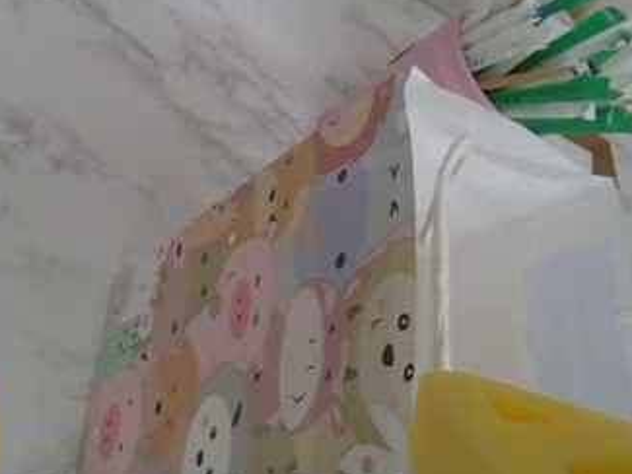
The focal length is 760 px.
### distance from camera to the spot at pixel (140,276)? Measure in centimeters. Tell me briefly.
The spot at pixel (140,276) lies at roughly 44.0 centimeters from the camera.

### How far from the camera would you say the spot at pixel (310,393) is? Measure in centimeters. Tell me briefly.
The distance from the camera to the spot at pixel (310,393) is 27.2 centimeters.

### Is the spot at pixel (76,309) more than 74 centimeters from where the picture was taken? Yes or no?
no

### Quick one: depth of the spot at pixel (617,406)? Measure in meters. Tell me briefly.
From the lens, the spot at pixel (617,406) is about 0.310 meters away.

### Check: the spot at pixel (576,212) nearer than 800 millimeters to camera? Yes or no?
yes

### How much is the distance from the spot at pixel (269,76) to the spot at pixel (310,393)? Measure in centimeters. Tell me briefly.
Going straight from the spot at pixel (269,76) to the spot at pixel (310,393) covers 40.4 centimeters.

